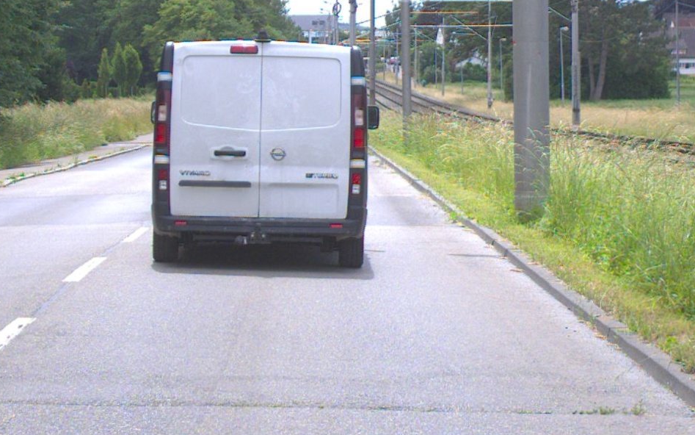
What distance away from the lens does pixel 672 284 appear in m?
18.0

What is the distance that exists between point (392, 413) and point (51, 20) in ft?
208

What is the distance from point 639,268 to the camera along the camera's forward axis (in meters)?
20.1

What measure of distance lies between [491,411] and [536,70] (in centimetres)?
1653

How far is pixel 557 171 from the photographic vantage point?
93.6 feet

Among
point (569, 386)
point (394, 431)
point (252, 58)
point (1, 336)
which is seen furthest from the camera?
point (252, 58)

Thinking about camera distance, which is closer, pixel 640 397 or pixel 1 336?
pixel 640 397

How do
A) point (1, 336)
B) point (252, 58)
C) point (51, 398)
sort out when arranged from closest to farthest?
point (51, 398) < point (1, 336) < point (252, 58)

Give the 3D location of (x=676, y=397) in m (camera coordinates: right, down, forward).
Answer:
(1.72, 0.93, 13.19)

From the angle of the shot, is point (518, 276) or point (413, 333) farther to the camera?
point (518, 276)

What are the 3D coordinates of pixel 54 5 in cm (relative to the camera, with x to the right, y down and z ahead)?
(-912, -654, 7806)

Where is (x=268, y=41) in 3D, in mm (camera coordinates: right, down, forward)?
(-649, -1436, 20645)

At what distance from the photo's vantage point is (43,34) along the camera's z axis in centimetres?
7708

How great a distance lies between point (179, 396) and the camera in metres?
12.5

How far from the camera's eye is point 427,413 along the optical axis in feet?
39.9

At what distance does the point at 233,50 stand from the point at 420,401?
8468 mm

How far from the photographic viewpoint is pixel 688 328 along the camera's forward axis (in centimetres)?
1580

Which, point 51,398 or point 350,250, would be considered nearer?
point 51,398

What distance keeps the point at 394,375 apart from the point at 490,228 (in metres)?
15.6

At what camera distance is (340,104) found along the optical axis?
20.6 metres

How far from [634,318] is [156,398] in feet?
17.8

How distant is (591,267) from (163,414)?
9.91 metres

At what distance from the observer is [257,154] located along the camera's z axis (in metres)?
20.5
